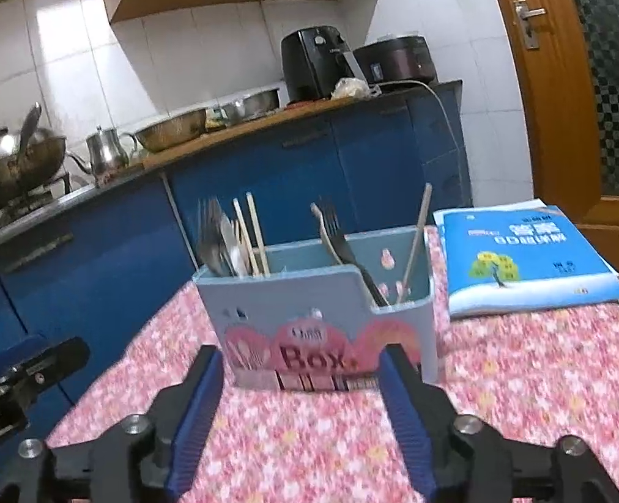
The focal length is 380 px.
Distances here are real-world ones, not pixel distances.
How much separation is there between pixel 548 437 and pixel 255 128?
2.493 ft

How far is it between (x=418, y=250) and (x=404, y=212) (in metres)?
0.95

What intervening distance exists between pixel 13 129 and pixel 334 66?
3.436ft

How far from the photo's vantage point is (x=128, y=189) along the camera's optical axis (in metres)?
0.64

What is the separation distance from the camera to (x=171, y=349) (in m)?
0.42

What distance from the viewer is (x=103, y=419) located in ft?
1.03

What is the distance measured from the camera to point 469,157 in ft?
4.83

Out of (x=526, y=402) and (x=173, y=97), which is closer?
(x=526, y=402)

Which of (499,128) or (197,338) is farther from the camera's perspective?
(499,128)

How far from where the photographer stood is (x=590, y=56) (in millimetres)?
851

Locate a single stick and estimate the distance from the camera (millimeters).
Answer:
(415, 243), 286 millimeters

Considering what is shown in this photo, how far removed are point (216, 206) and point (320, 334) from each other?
0.16 meters

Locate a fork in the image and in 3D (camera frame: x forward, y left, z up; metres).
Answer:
(341, 240), at (0.294, -0.025, 0.009)

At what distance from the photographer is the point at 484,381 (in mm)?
255

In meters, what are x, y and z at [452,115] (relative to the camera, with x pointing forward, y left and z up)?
(1.364, -0.574, 0.547)

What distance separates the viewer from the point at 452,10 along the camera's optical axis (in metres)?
1.20

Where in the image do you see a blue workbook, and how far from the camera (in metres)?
(525, 261), 0.376 metres

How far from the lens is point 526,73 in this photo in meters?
1.05

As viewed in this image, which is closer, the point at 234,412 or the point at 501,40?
the point at 234,412

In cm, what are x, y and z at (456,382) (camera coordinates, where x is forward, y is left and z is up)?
(27.2, -11.8, -10.4)
